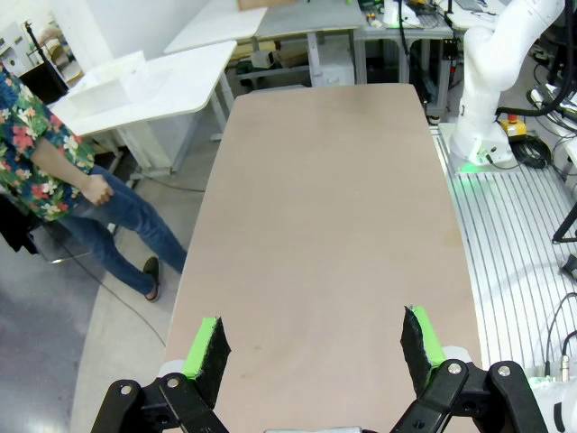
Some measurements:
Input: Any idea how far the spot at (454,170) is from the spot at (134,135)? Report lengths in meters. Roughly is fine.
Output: 2.07 meters
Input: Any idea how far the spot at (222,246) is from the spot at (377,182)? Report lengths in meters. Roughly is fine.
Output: 0.39 meters
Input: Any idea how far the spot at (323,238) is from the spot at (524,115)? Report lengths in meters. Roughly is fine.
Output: 0.63 meters
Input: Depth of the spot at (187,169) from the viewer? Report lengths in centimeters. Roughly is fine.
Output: 233 centimeters
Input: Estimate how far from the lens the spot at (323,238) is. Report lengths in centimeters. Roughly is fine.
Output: 69 centimeters
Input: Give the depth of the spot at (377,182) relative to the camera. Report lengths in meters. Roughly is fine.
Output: 0.75 meters
